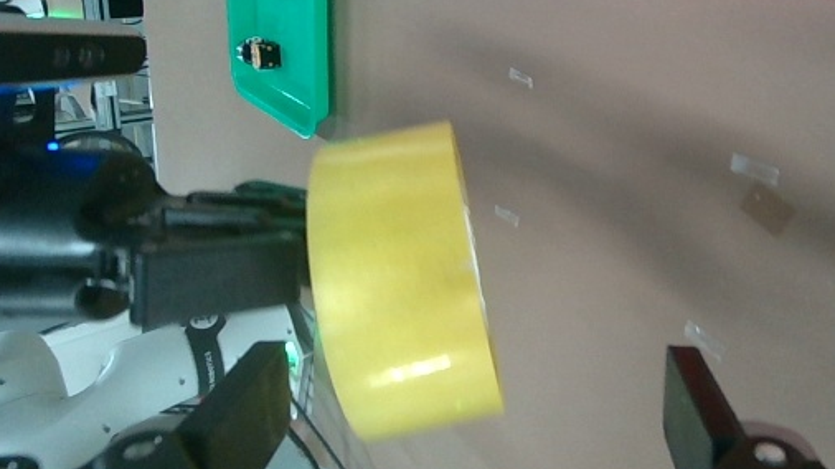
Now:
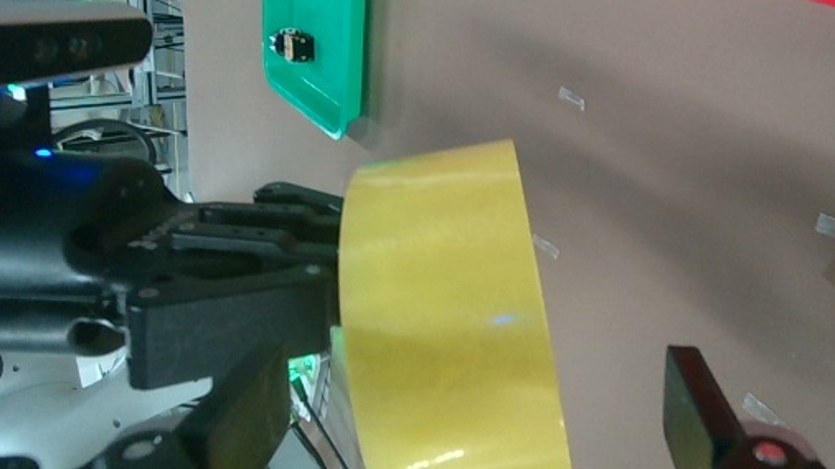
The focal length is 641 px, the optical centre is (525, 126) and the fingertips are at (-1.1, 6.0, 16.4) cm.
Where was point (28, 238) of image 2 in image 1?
[42, 215]
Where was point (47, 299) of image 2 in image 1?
[56, 266]
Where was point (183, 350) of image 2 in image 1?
[178, 296]
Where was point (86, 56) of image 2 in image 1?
[92, 65]
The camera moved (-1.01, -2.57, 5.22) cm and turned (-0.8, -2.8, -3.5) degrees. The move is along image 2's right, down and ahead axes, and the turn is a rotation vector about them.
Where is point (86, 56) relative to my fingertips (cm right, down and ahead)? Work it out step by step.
Same point in image 1: (92, 65)
Lens distortion: small
Corrected for the turn = (92, 65) rotated by (0.8, 2.8, 3.5) degrees = (140, 33)
Parallax in x = 140 - 86 = 54 px
Pixels from centre = 140 - 525 = -385 px
Depth = (focal length * move right - pixels from centre * move ahead) / parallax = (641 * (-1.01) - (-385) * 5.22) / 54 = (-647.41 - (-2009.7)) / 54 = 1362.29 / 54 = 25.2 cm
Right of the camera: about -17.5 cm
Down from the camera: about -2.8 cm
From the fingertips = (right, down, depth) - fingertips = (-17.5, -2.8, 25.2) - (-1.1, 6.0, 16.4) = (-16.4, -8.8, 8.8) cm
Is that point where the fingertips would close? no
